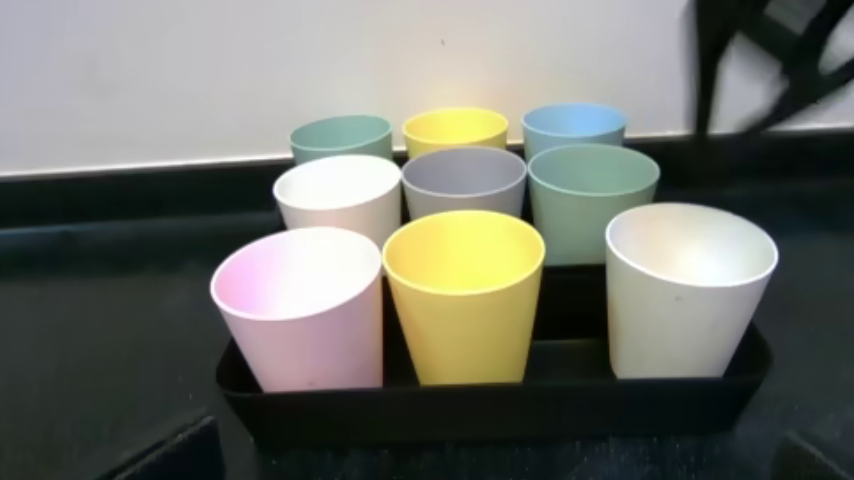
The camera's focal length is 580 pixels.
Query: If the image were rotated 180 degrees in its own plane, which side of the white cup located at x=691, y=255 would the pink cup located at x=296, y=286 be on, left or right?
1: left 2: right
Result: 2
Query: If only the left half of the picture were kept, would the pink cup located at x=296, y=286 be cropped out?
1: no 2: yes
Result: 1
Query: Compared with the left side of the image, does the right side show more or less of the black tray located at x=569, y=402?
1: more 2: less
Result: 1
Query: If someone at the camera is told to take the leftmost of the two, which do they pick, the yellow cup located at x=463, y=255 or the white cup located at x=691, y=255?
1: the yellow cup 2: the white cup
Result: 1
